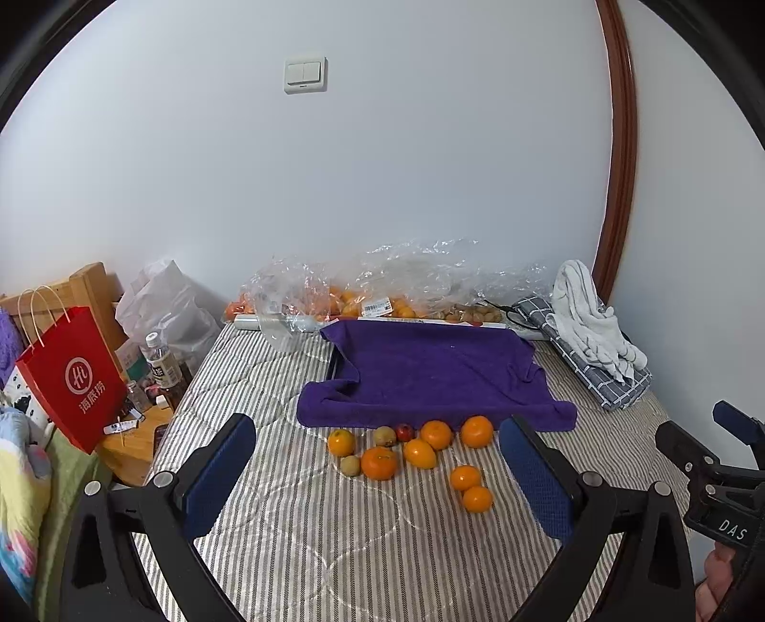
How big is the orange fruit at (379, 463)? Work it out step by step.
True span ~ 4.0 cm
Opposite edges: (360, 463), (397, 463)
Span in the image = 397 - 360 = 37 px
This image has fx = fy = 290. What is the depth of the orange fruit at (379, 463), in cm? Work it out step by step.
Distance from the camera = focal length * true span / span in the image = 290 * 4.0 / 37 = 31.4 cm
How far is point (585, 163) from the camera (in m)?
0.515
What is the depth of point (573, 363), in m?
0.458
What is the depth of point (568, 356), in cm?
47.0
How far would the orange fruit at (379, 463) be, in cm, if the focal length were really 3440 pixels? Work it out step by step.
Distance from the camera = focal length * true span / span in the image = 3440 * 4.0 / 37 = 371.9 cm
